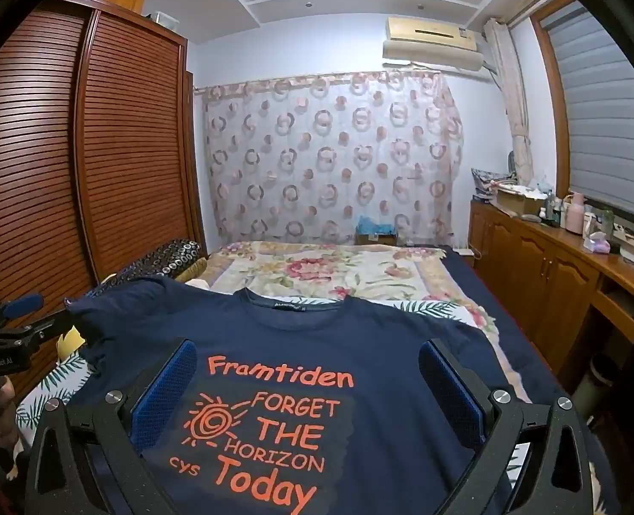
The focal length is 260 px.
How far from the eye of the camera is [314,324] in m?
0.408

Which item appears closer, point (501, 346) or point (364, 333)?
point (364, 333)

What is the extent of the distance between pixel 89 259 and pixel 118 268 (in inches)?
5.86

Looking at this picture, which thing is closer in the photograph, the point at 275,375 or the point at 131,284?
the point at 275,375

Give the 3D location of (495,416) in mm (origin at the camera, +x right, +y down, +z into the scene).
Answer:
(53, 46, 53)

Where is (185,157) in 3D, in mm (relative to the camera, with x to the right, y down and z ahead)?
(-745, -577, 1294)

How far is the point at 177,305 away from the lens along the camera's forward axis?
0.415 m

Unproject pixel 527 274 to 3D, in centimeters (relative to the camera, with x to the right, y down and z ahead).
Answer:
(123.2, 9.0, 117.9)

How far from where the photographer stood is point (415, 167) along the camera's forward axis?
197.1 centimetres

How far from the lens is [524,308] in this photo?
1.178 metres

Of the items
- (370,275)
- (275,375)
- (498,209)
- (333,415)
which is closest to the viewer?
(333,415)

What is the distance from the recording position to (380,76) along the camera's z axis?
5.760ft

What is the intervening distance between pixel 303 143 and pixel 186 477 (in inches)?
87.13

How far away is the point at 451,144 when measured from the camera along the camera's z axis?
1.855 metres

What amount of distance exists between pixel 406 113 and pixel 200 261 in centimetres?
200.8

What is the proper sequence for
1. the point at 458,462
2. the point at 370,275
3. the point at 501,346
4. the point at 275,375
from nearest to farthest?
1. the point at 458,462
2. the point at 275,375
3. the point at 501,346
4. the point at 370,275

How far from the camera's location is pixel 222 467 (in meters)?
0.175

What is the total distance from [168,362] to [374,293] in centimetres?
100.0

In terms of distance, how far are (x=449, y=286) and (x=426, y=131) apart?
4.740ft

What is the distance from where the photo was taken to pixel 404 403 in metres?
0.250

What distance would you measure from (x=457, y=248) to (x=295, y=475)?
2.311 meters

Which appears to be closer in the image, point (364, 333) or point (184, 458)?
point (184, 458)

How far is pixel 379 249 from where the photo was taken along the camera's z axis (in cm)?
150.6
